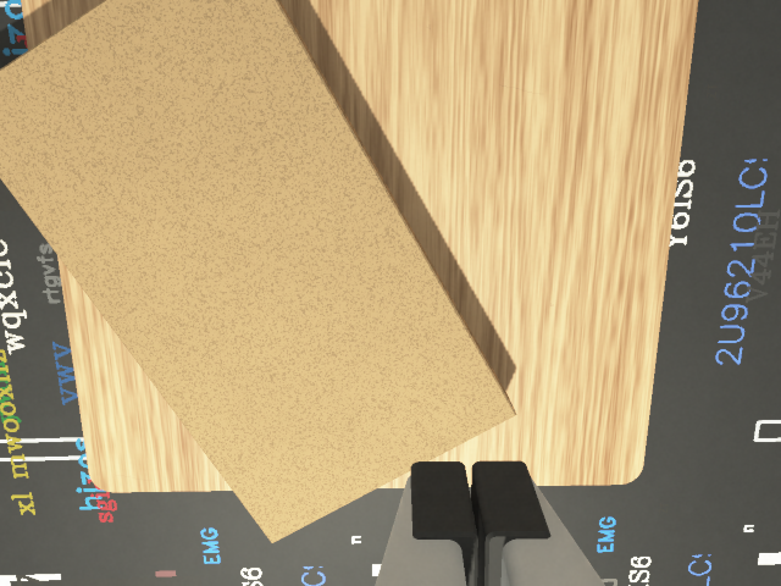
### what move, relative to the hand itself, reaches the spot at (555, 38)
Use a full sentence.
To touch the spot at (555, 38), the robot must shift its gripper 5.5 cm right, 9.2 cm up and 20.6 cm forward.

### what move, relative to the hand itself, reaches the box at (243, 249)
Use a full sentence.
To touch the box, the robot must shift its gripper 7.8 cm left, 0.6 cm up and 17.4 cm forward.

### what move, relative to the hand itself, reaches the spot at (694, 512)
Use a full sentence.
To touch the spot at (694, 512), the robot must shift its gripper 14.8 cm right, 14.6 cm down and 20.9 cm forward.

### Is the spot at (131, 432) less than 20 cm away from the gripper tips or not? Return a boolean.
False

